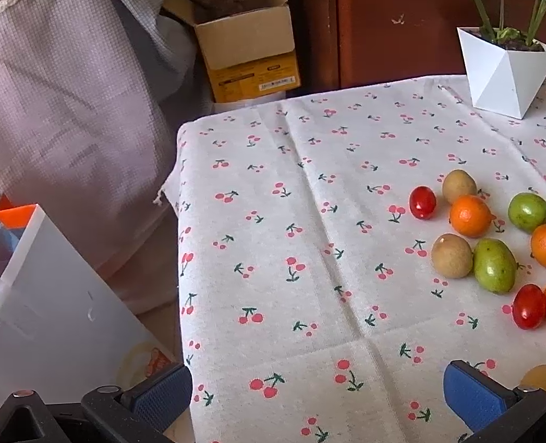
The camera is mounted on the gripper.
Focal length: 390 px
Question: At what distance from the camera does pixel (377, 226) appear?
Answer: It's about 26.3 cm away.

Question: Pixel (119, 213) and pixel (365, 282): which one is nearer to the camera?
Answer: I'd say pixel (365, 282).

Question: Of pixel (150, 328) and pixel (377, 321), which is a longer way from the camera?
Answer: Pixel (150, 328) is deeper.

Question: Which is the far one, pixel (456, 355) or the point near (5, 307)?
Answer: That would be the point near (5, 307).

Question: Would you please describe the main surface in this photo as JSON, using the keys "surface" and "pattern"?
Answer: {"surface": "table covered with a white cloth", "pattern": "small red cherries with dark green leaves"}

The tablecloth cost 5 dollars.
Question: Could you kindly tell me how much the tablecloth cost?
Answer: 5 dollars

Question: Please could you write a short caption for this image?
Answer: Small round fruit-like items in red, orange, green and tan sit on a cherry-print tablecloth in front of a gripper.

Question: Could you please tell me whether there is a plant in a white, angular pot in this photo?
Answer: Yes, there is a plant in a white, angular pot at the top right.

